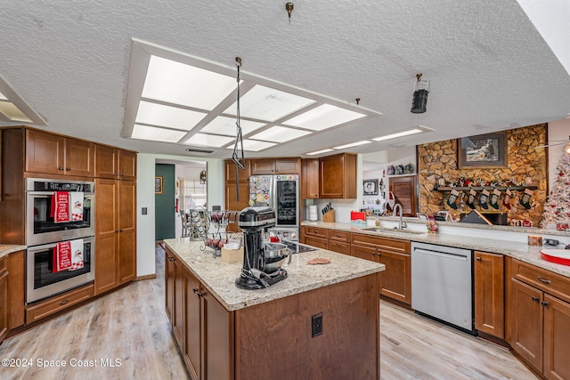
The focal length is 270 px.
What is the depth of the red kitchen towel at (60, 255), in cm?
287.7
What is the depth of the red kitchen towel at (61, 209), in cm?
285.2
